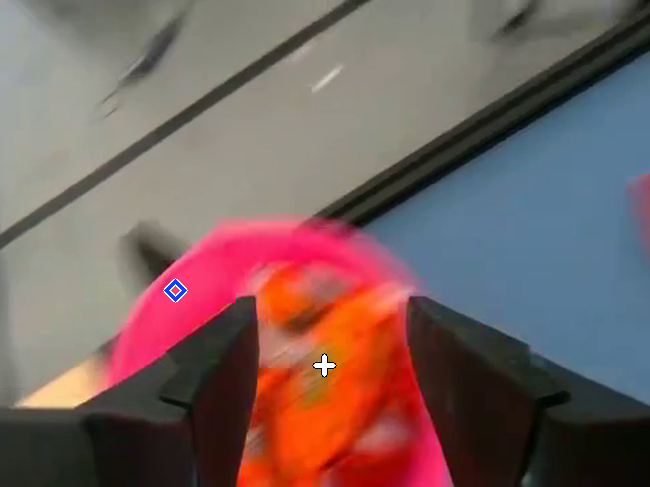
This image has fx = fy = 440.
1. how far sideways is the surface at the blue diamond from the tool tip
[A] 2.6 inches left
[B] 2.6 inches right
A
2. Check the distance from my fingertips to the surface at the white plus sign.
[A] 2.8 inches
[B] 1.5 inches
A
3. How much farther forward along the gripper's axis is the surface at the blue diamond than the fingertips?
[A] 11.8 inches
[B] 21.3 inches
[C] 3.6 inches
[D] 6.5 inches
C
